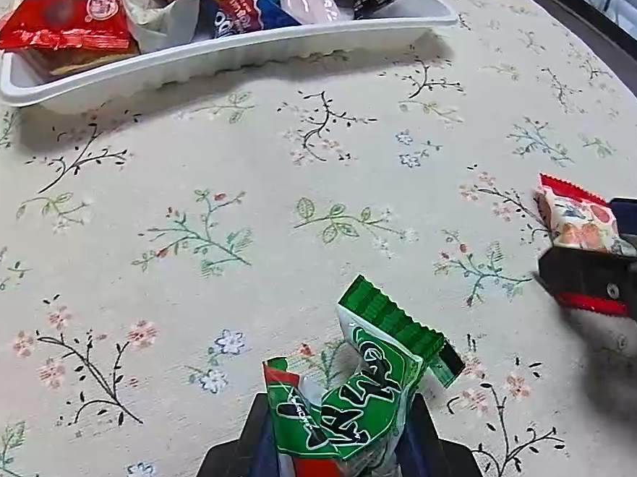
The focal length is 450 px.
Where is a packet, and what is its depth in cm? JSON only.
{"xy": [337, 439], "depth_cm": 9.9}
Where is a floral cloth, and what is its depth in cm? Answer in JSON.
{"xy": [27, 312], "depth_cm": 13.7}
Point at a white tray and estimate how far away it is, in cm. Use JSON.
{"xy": [204, 61], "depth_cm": 19.9}
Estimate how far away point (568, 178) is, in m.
0.223
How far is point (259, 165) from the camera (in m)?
0.187
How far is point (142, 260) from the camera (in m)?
0.156
